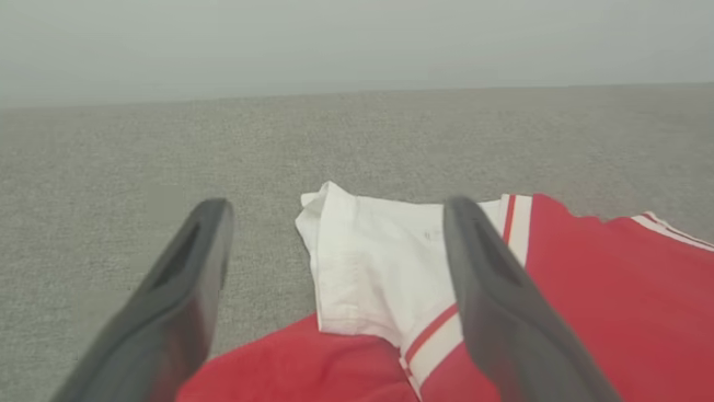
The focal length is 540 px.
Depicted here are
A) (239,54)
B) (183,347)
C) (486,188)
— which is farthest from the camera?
(239,54)

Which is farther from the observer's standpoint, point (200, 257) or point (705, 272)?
point (705, 272)

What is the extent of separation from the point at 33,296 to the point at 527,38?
0.588 metres

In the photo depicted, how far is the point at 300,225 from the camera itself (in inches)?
12.02

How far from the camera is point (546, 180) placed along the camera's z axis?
0.363 m

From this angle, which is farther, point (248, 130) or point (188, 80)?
point (188, 80)

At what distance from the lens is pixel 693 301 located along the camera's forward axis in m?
0.250

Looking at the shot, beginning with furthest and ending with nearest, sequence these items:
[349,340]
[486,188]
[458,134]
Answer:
[458,134], [486,188], [349,340]

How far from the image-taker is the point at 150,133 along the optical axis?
399 mm

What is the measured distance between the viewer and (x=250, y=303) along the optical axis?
26.7 centimetres

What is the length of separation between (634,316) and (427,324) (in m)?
0.100

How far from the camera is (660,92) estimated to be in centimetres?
50.8

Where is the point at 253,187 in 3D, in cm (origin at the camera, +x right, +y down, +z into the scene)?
(-6.6, -0.9, 34.0)

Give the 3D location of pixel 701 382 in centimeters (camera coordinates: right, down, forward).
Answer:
(13.7, 7.2, 21.4)

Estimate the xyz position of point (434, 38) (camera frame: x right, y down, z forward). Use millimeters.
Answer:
(90, -192, 626)

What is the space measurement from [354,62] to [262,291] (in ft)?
1.349

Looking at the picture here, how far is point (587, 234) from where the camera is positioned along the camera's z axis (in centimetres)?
29.6

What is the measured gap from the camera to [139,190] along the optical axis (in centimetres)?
33.4

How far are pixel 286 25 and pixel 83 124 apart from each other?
255 millimetres

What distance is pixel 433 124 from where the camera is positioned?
16.67 inches

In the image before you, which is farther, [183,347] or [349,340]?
[349,340]

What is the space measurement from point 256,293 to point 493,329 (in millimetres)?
207

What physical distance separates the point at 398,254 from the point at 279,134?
19.0cm
